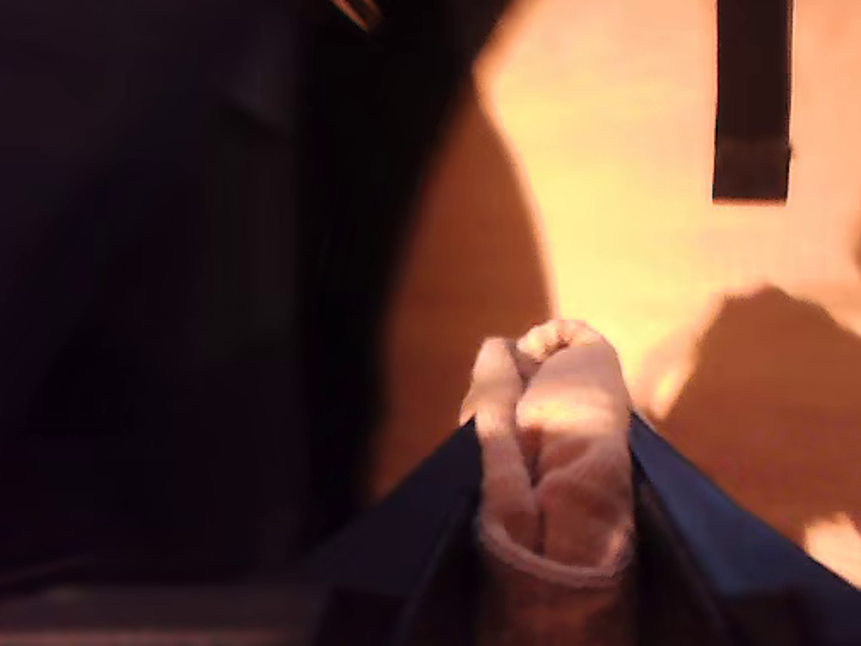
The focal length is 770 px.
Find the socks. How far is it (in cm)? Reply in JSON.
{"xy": [557, 421], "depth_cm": 11.1}
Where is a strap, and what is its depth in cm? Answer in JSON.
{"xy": [754, 26], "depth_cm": 30.4}
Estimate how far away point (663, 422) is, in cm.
28.2
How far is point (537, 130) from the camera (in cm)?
31.6
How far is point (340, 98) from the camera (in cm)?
32.3
